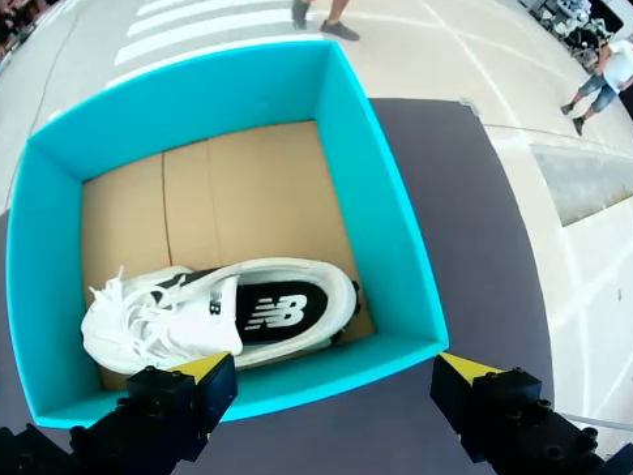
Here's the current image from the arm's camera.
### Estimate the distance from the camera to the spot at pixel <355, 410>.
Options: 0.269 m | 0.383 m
0.269 m

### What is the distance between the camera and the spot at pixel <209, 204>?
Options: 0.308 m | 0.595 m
0.308 m

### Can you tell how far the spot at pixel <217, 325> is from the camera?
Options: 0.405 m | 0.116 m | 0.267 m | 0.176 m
0.176 m

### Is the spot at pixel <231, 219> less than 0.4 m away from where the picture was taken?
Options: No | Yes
Yes

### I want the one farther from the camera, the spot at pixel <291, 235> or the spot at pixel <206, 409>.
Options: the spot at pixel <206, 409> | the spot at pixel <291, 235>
the spot at pixel <291, 235>

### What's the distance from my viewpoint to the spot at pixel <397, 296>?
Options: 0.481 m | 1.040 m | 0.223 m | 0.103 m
0.223 m

